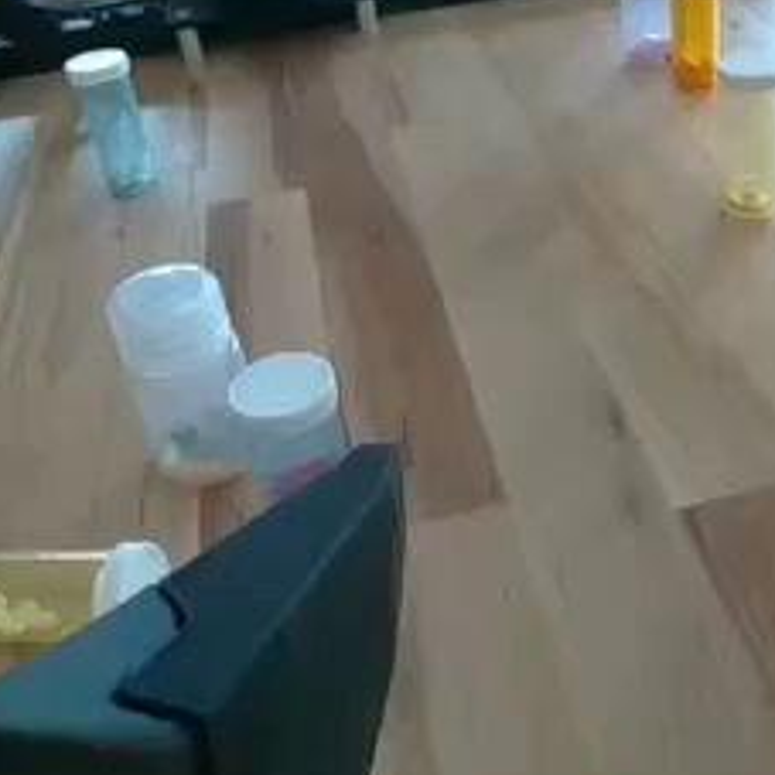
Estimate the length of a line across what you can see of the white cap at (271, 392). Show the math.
Real size ≈ 2.7 cm
Edge pixels: (230, 392), (336, 392)
Size in the image = 336 − 230 = 106 px
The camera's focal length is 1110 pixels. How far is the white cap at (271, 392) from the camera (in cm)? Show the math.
Depth = focal length × real size ÷ size in the image = 1110 × 2.7 ÷ 106 = 28.3 cm
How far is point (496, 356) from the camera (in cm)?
38.0
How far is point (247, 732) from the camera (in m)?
0.063
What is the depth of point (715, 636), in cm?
27.3
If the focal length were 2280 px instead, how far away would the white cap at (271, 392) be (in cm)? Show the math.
Depth = focal length × real size ÷ size in the image = 2280 × 2.7 ÷ 106 = 58.1 cm
